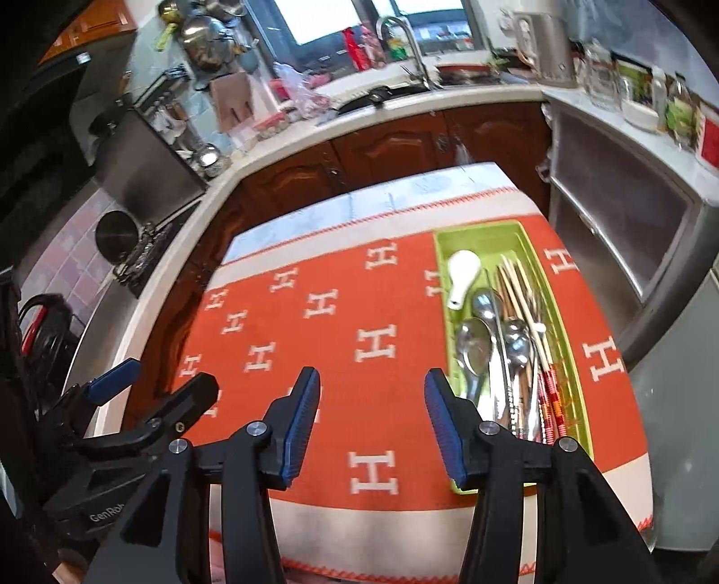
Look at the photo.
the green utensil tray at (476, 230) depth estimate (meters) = 0.33
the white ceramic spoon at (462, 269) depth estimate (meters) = 0.34
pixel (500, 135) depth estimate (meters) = 0.70
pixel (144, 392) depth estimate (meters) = 0.40
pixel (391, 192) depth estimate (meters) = 0.54
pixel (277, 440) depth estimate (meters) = 0.07
